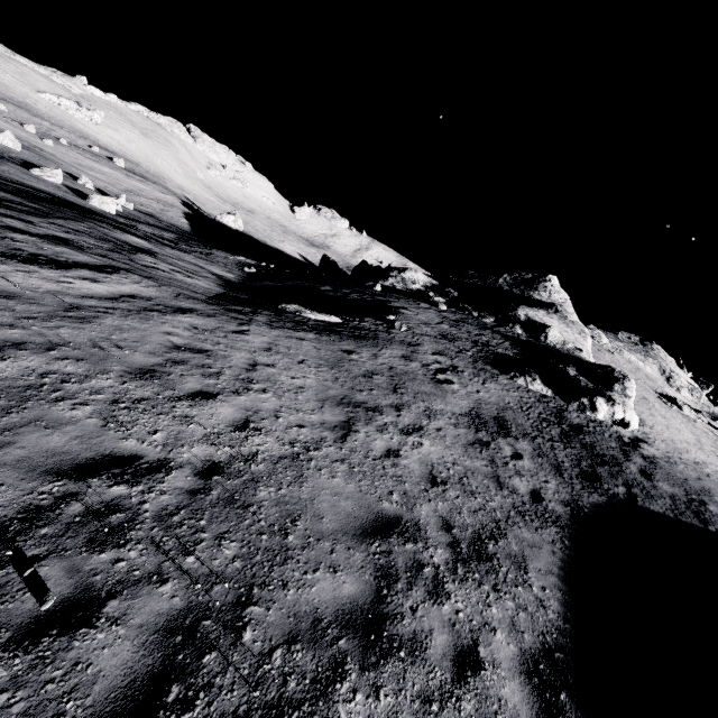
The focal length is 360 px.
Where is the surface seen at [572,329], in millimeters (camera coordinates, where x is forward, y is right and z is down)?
(34156, 20334, -2829)

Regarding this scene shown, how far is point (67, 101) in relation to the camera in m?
75.1

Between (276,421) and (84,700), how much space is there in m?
4.71

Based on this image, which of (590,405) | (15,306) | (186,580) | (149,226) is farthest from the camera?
(149,226)

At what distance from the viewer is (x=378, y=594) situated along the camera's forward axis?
4.53 meters

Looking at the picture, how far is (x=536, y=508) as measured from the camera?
8.52m

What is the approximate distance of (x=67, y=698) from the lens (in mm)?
2732

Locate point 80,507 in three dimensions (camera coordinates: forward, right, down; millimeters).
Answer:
(4148, -3222, 1718)

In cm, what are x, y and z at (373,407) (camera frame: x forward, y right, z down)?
(972, 38, 132)

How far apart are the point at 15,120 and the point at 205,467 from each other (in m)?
68.9

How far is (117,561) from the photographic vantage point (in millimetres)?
3766

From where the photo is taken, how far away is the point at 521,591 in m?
5.66

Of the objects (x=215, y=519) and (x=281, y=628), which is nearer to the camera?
(x=281, y=628)

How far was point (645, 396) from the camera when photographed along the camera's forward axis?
28.2 metres

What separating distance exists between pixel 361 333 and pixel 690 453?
18084mm

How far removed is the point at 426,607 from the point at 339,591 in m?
1.23

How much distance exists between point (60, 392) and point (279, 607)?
464 centimetres

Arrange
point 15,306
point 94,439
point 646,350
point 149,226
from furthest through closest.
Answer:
point 646,350 → point 149,226 → point 15,306 → point 94,439

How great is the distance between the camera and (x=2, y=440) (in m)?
4.48

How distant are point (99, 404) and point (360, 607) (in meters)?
4.85

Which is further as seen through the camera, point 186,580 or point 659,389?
point 659,389

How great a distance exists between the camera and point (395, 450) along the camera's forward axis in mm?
8180

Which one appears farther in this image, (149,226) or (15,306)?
(149,226)
